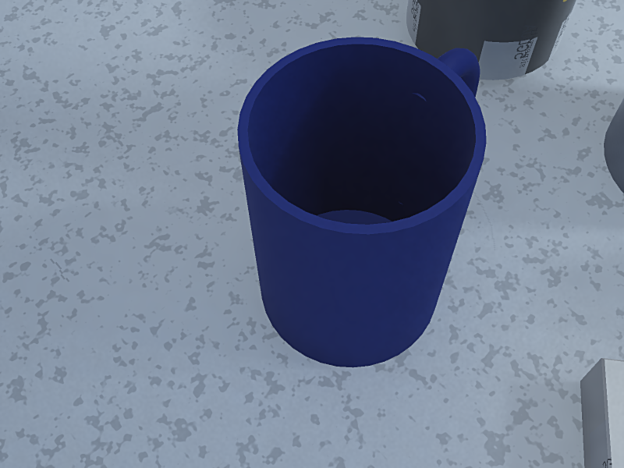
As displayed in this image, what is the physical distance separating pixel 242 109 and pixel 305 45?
0.16m

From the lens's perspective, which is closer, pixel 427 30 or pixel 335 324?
pixel 335 324

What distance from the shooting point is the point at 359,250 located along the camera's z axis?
0.20 metres

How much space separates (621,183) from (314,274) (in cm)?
16.9

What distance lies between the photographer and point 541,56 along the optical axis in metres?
0.34

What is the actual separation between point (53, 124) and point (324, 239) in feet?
0.64

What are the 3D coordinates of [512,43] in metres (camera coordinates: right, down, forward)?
(0.089, -0.084, 0.327)

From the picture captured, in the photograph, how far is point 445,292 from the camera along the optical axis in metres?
0.30

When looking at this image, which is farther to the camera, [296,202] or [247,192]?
[296,202]

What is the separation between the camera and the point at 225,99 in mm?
351

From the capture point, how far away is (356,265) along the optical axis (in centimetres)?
21.1

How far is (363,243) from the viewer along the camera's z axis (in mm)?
200

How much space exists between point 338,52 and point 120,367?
0.476 ft

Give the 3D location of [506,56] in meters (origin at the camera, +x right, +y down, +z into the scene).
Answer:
(0.088, -0.080, 0.334)

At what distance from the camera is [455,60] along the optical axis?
0.24 meters

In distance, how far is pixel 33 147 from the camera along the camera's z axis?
33.7cm

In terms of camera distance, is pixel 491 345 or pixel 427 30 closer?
pixel 491 345
